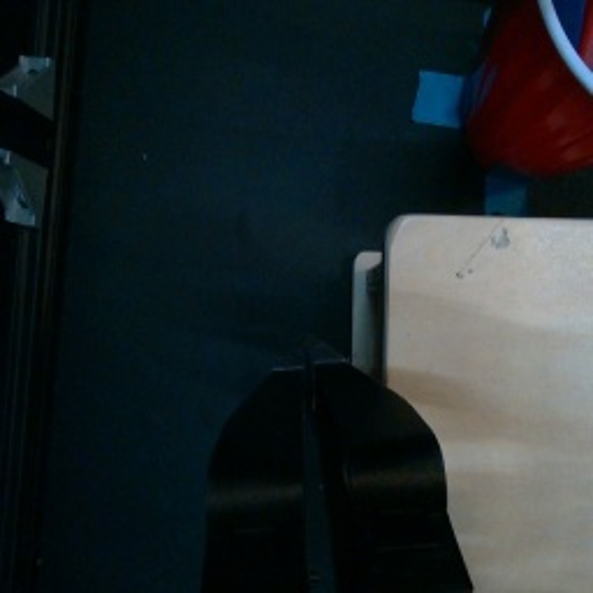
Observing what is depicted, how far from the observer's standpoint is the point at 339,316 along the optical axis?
0.25m

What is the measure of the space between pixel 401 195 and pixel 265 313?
11.3 cm

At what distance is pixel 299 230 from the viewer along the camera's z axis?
253 mm

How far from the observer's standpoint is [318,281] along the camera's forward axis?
0.25 metres

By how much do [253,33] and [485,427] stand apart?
237 millimetres

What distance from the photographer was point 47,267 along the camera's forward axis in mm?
256

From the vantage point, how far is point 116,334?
0.855 feet

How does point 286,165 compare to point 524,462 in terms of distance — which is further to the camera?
point 286,165

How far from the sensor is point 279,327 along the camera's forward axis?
0.25 meters

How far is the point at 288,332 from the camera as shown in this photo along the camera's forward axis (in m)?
0.25

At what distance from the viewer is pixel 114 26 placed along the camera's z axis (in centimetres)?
25.9

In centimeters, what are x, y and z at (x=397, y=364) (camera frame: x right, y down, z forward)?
(3.5, 1.7, 12.8)

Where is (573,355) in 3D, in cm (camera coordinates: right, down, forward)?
(9.6, 1.4, 12.5)

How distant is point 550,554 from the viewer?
0.414 feet

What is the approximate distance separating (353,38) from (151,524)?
29.6 cm

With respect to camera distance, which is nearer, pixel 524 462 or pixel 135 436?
pixel 524 462

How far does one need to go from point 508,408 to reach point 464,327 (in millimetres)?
26

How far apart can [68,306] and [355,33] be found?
0.25 metres

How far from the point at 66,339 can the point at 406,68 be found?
0.28 m

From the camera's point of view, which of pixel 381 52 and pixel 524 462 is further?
pixel 381 52

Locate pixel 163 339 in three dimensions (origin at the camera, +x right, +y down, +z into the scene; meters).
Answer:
(-0.097, 0.020, 0.258)
